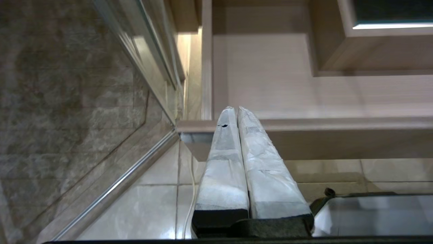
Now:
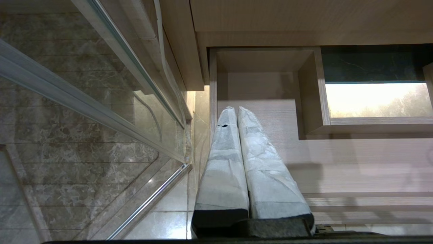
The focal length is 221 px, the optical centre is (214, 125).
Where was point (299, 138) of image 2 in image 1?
[313, 75]
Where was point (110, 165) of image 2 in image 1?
[89, 131]
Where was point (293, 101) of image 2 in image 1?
[303, 35]
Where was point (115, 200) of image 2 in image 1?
[92, 172]
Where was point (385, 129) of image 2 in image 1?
[420, 55]
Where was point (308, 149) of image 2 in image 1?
[323, 87]
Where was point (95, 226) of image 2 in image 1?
[66, 203]
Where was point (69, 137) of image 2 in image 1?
[43, 102]
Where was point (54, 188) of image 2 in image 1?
[20, 158]
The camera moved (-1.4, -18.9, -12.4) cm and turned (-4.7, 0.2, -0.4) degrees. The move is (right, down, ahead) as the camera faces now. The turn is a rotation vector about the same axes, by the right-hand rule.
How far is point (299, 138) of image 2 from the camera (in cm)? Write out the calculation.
Same point in image 1: (313, 75)
Lens distortion: small
With the camera's turn undone = (313, 75) rotated by (4.7, -0.2, 0.4) degrees = (315, 56)
Disparity in y = 56 - 138 = -82 px
Pixels from centre = 56 - 125 = -69 px
Depth = (focal length * move down - pixels from centre * move ahead) / disparity = (221 * (-18.9) - (-69) * (-12.4)) / (-82) = (-4176.9 - 855.6) / (-82) = -5032.5 / (-82) = 61.4 cm
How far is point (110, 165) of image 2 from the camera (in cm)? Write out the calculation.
Same point in image 1: (89, 131)
Lens distortion: small
With the camera's turn undone = (89, 131) rotated by (4.7, -0.2, 0.4) degrees = (88, 112)
Disparity in y = 112 - 165 = -53 px
Pixels from centre = 112 - 125 = -13 px
Depth = (focal length * move down - pixels from centre * move ahead) / disparity = (221 * (-18.9) - (-13) * (-12.4)) / (-53) = (-4176.9 - 161.2) / (-53) = -4338.1 / (-53) = 81.9 cm
